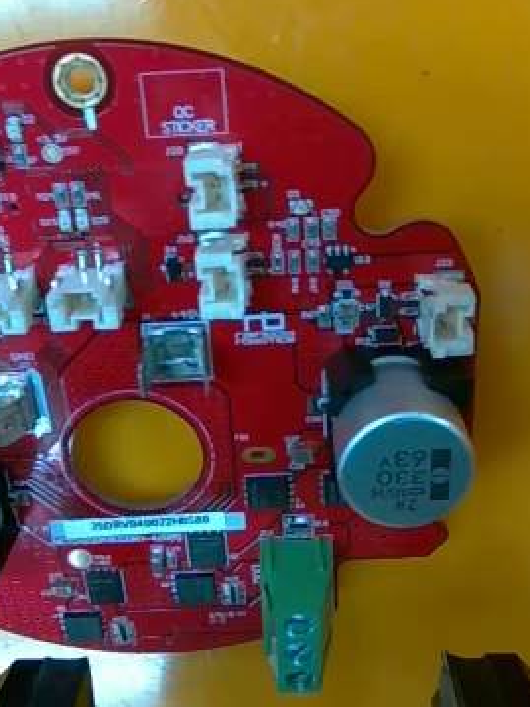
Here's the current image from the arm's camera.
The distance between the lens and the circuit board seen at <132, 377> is 0.10 m.
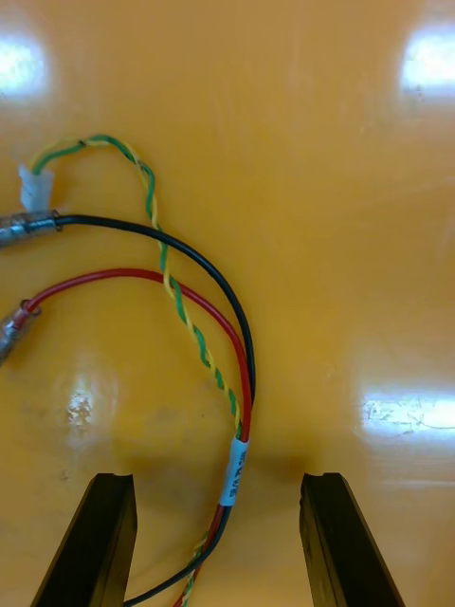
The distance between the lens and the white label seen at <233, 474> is 0.10 m.
